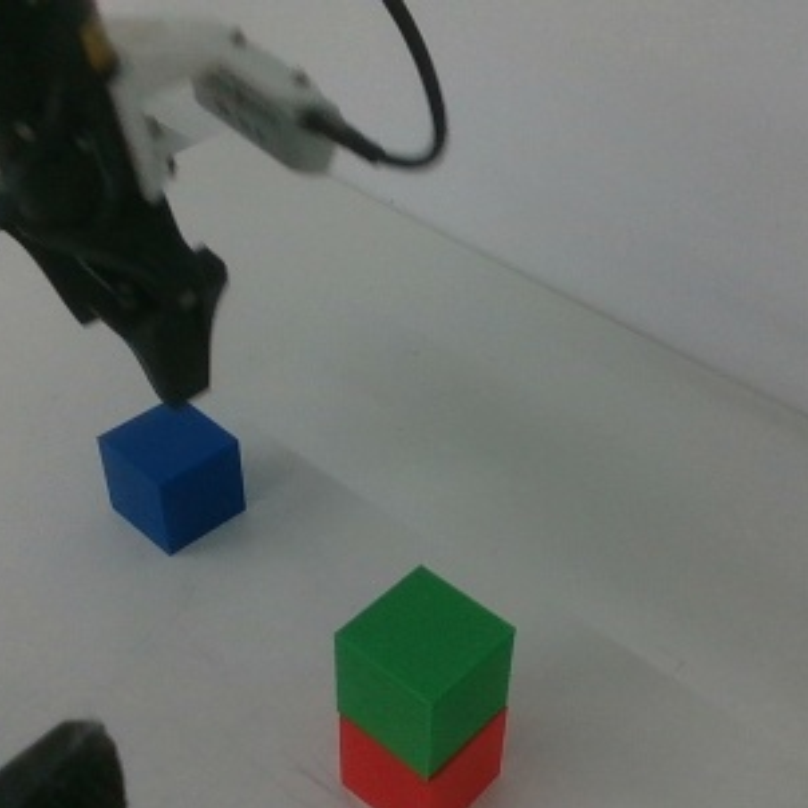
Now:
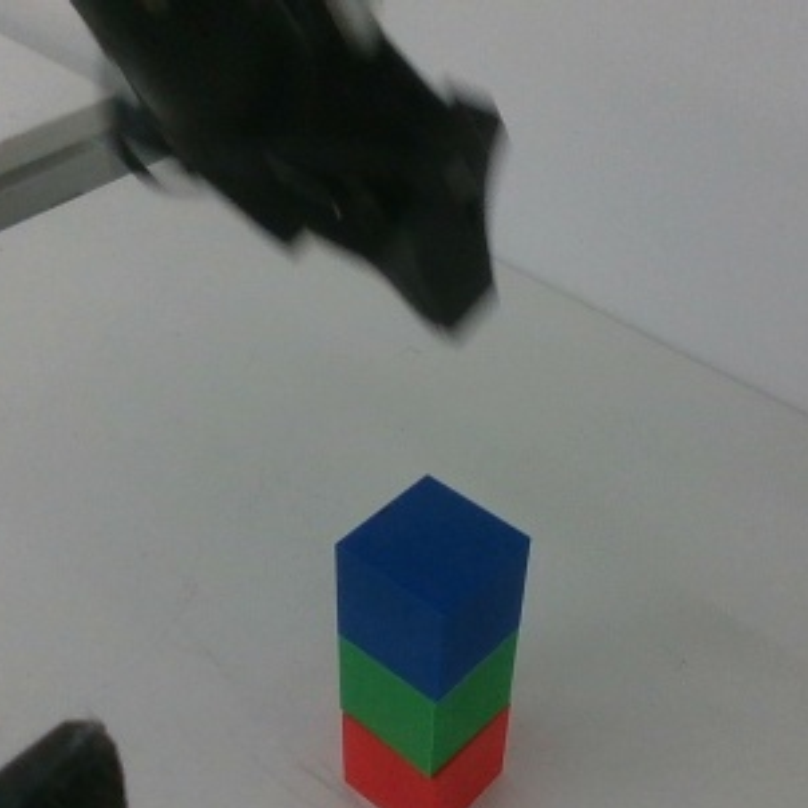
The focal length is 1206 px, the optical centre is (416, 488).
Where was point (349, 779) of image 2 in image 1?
[346, 782]
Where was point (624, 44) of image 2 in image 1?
[622, 44]
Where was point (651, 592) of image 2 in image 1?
[650, 593]
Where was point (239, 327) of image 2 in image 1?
[237, 328]
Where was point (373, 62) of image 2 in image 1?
moved
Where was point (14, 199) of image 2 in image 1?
hidden
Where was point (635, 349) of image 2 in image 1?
[634, 349]
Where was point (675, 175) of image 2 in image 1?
[673, 175]
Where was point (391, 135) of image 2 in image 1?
moved
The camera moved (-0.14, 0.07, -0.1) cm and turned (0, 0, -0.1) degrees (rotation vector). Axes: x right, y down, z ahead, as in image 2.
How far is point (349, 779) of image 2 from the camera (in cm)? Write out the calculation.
Same point in image 1: (346, 782)
Lens distortion: small
With the camera's turn undone = (346, 782) rotated by (0, 0, 0.1) degrees = (345, 782)
Parallax in x = 345 − 349 = -4 px, too small to triangulate
Depth ≈ 52.2 cm
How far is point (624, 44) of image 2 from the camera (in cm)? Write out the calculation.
Same point in image 1: (622, 44)
Lens distortion: small
With the camera's turn undone = (622, 44) rotated by (0, 0, 0.1) degrees = (623, 44)
Parallax in x = 623 − 624 = -1 px, too small to triangulate
Depth ≈ 68.3 cm
